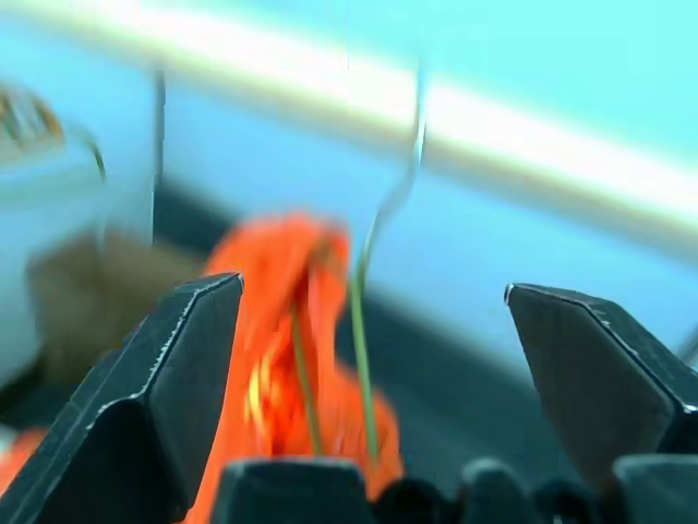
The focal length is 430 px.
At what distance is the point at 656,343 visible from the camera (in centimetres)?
7.0

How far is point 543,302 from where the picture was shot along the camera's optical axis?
92mm

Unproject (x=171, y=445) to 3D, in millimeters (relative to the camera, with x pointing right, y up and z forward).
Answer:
(-25, -27, 63)

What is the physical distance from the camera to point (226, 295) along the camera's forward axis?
0.093 m

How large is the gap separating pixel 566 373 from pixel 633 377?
0.017m

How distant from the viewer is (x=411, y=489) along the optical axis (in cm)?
6.5

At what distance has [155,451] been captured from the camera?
62 mm

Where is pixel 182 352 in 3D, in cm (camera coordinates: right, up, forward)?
(-2.6, -1.5, 6.8)

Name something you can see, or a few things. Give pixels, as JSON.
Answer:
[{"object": "wire hanger", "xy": [359, 309]}]

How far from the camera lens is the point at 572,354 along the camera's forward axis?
0.080 metres

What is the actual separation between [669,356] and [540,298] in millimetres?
28

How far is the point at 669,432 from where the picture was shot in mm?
61

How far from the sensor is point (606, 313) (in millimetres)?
76

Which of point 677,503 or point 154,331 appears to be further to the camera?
point 154,331
